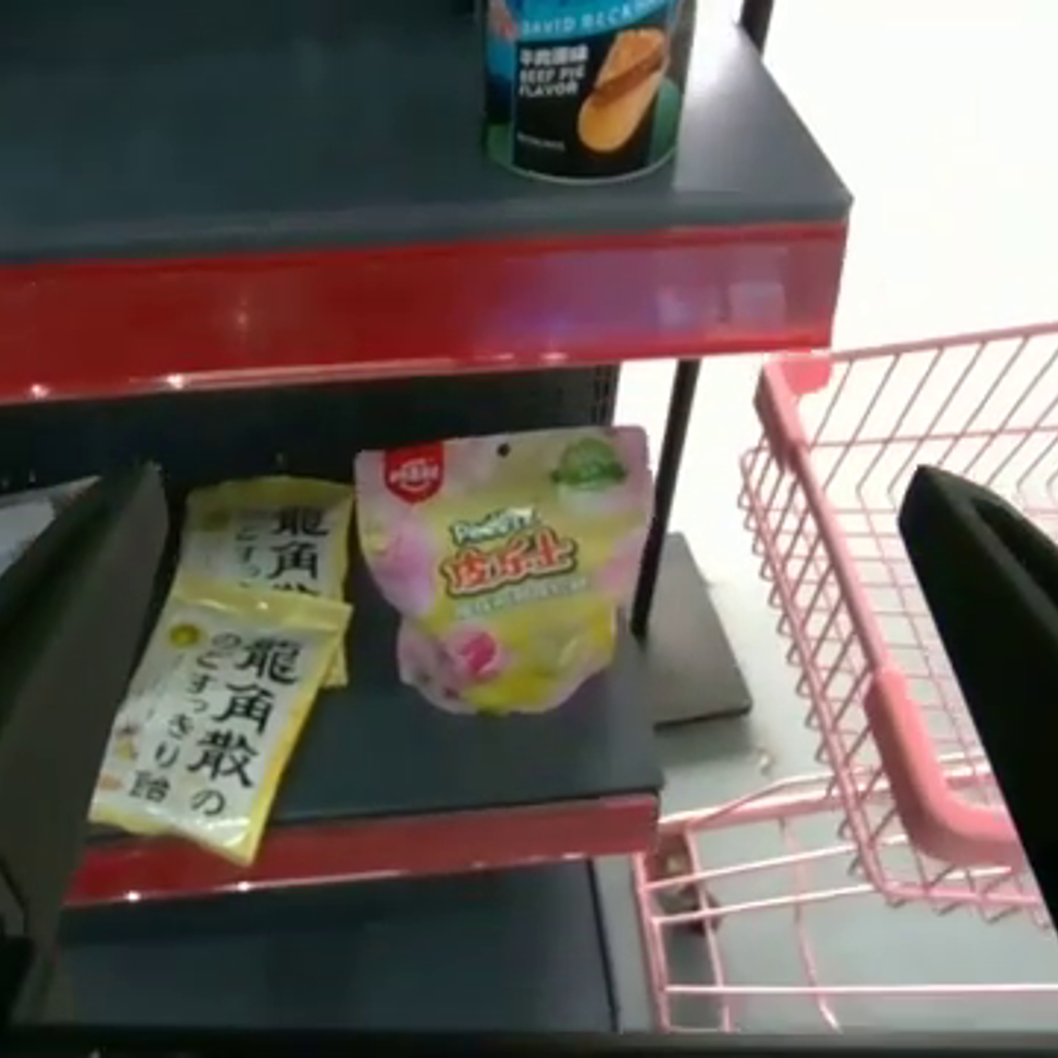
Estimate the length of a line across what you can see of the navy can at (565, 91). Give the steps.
Actual size: about 6.1 cm
Edges: (486, 91), (683, 91)
Size in pixels = 683 - 486 = 197 px
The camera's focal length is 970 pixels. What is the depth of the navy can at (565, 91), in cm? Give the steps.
Distance from the camera = focal length * actual size / size in pixels = 970 * 6.1 / 197 = 30.0 cm
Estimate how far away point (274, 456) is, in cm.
81.2
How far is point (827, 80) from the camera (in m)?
2.268
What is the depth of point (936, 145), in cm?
211.1
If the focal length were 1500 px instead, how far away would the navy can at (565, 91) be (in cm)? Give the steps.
Distance from the camera = focal length * actual size / size in pixels = 1500 * 6.1 / 197 = 46.4 cm
